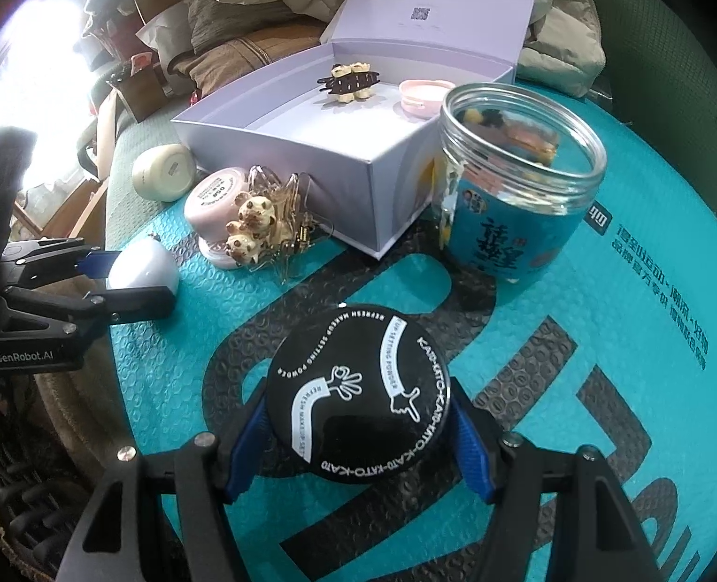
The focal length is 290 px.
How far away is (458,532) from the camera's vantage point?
3.36 inches

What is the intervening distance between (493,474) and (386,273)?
4.30 inches

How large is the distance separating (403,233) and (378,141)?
98 mm

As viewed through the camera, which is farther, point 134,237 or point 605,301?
point 134,237

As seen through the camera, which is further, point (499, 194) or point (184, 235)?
point (184, 235)

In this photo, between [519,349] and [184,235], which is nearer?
[519,349]

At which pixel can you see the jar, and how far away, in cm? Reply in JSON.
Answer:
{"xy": [518, 187], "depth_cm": 8.4}

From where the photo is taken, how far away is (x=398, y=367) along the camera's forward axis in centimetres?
9.5

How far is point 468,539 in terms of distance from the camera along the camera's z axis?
0.271 feet

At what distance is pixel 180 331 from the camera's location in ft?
0.480

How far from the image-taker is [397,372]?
9.4cm

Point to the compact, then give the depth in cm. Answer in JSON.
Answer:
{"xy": [358, 396], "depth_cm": 9.0}

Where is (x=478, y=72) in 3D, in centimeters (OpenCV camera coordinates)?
(11.3, -20.9, 19.8)

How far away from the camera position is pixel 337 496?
100 mm

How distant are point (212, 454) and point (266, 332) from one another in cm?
8.0

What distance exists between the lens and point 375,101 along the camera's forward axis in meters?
0.244

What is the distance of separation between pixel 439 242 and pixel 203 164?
0.208 meters

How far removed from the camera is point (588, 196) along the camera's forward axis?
3.10 inches

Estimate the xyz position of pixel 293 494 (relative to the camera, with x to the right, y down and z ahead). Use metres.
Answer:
(-0.028, 0.088, 0.101)
